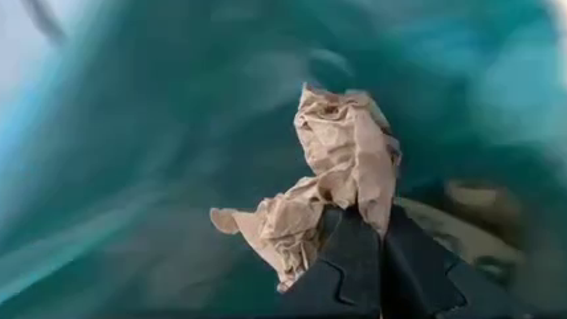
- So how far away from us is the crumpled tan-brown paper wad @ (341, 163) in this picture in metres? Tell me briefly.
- In this image, the depth of the crumpled tan-brown paper wad @ (341, 163) is roughly 0.099 m.
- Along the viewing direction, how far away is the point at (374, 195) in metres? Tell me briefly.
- The estimated depth of the point at (374, 195) from the camera is 0.092 m.
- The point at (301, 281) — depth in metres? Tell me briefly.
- The estimated depth of the point at (301, 281) from the camera is 0.067 m.
